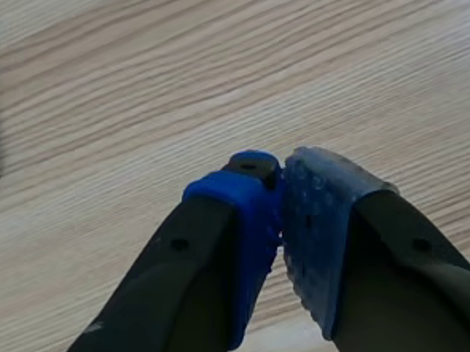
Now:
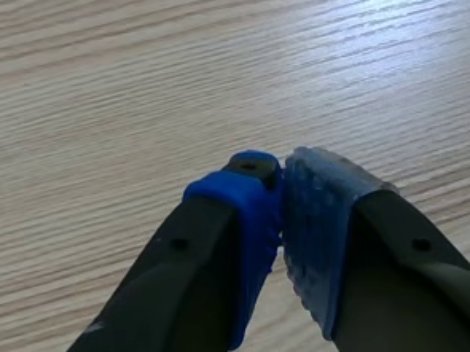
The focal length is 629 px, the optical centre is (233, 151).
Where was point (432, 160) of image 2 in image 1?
out of view
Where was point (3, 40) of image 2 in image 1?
[357, 17]
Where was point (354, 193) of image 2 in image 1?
on the gripper
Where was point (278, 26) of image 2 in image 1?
out of view
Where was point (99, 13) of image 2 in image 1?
out of view
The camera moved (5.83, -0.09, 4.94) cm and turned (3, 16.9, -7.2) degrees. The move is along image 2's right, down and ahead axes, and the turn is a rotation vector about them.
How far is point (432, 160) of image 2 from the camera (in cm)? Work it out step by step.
Match in image 1: out of view, so can't triangulate
Depth: about 20.2 cm
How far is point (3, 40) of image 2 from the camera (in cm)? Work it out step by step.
Match in image 1: (357, 17)
Lens distortion: small
With the camera's turn undone = (357, 17) rotated by (-3, -16.9, 7.2) degrees = (183, 58)
Shift in x = 183 - 3 = 180 px
Pixels from centre = 183 - 233 = -50 px
Depth = (focal length * move right - pixels from centre * move ahead) / shift = (629 * 5.83 - (-50) * 4.94) / 180 = (3667.07 - (-247)) / 180 = 3914.07 / 180 = 21.7 cm
